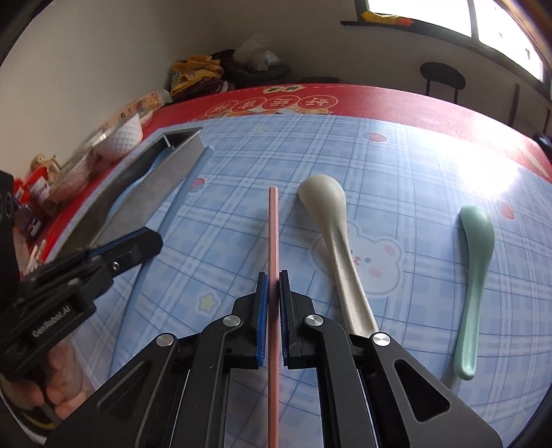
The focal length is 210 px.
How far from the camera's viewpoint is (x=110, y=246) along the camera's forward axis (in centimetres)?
10.6

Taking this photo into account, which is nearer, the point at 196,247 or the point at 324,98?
the point at 196,247

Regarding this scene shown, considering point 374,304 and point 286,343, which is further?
point 374,304

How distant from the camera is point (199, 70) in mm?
749

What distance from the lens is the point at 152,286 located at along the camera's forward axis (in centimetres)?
15.3

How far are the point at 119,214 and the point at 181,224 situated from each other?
68mm

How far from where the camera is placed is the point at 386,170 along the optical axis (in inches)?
7.08

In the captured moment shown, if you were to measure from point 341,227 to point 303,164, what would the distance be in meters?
0.097

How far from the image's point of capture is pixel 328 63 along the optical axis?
32.69 inches

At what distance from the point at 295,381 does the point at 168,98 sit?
93.5 centimetres

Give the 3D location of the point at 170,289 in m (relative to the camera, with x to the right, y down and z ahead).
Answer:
(-0.080, 0.048, 0.149)

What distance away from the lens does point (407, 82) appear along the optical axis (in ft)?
2.347

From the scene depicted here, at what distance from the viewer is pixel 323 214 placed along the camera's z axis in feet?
0.479

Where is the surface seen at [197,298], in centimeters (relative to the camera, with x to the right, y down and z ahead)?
(-5.3, 5.0, 13.9)

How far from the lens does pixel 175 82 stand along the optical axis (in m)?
0.722

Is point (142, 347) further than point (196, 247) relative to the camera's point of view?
No

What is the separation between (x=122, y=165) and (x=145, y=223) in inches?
10.47

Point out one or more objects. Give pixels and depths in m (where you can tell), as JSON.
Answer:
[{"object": "pink chopstick", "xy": [273, 227], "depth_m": 0.136}, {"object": "mint green spoon", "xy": [474, 262]}, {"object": "cream spoon", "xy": [331, 221], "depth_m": 0.141}]
